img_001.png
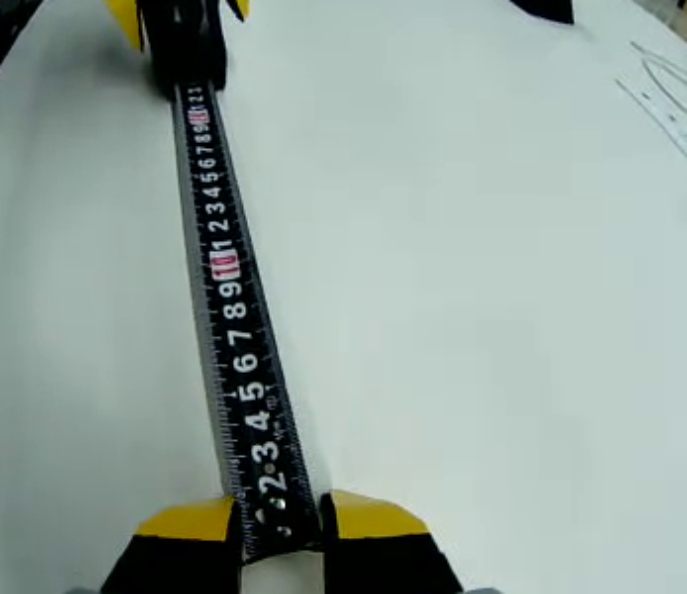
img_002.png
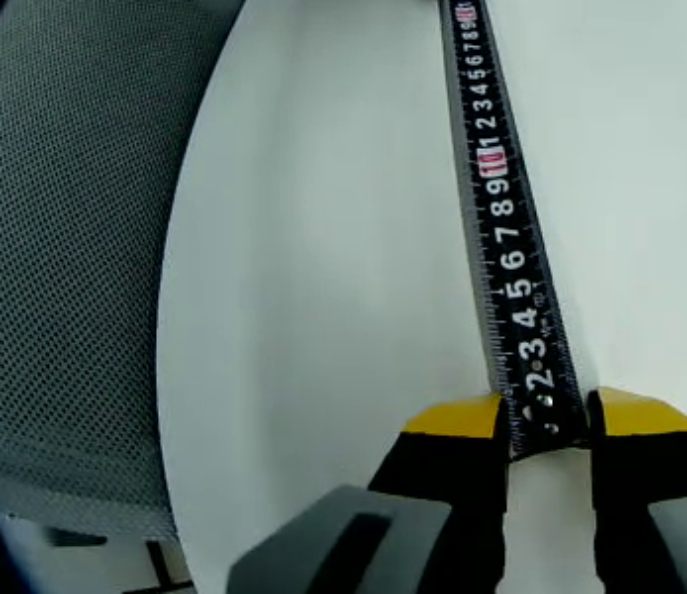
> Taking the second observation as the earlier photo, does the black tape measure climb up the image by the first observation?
No.
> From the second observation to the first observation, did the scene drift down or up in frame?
Down.
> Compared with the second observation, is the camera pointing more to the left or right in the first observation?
Right.
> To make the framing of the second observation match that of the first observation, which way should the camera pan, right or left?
Right.
